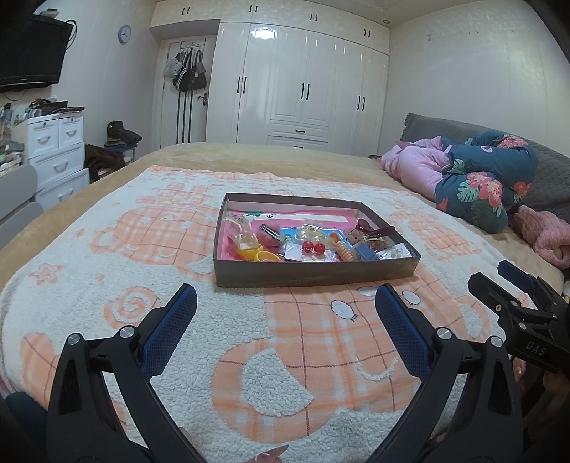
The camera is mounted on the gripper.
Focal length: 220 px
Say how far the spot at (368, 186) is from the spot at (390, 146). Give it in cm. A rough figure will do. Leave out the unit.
228
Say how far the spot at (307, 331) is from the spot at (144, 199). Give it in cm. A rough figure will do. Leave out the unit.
44
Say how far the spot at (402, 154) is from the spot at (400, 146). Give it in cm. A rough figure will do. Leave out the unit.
19
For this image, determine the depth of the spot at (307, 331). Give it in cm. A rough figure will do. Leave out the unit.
20
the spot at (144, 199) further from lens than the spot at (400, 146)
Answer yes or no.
no
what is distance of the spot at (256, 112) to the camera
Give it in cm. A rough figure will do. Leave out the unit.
246
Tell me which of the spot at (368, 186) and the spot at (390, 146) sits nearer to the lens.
spot at (368, 186)
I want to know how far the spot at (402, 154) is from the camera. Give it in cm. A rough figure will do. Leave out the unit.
100
